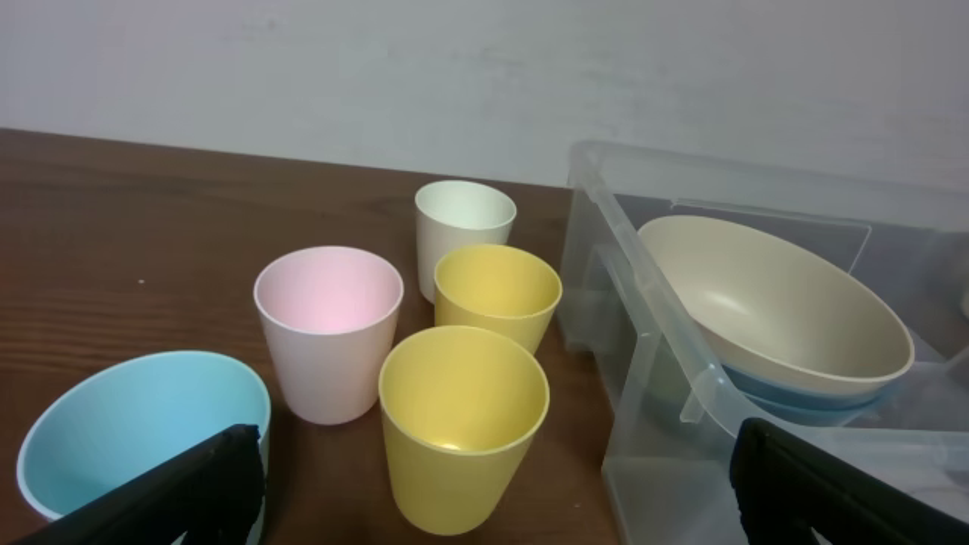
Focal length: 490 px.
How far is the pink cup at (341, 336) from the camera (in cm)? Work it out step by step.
Physical size ≈ 9.8 cm
Opposite edges: (316, 247), (363, 411)
Size in the image = √((363 - 316)² + (411 - 247)²) = 171 px
Depth = focal length · physical size / size in the image = 490 · 9.8 / 171 = 28.1 cm
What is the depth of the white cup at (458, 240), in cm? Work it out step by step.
Physical size ≈ 6.4 cm
Opposite edges: (418, 242), (506, 238)
Size in the image = √((506 - 418)² + (242 - 238)²) = 88 px
Depth = focal length · physical size / size in the image = 490 · 6.4 / 88 = 35.6 cm
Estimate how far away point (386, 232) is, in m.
0.47
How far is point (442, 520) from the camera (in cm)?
23.0
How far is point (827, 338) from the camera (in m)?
0.33
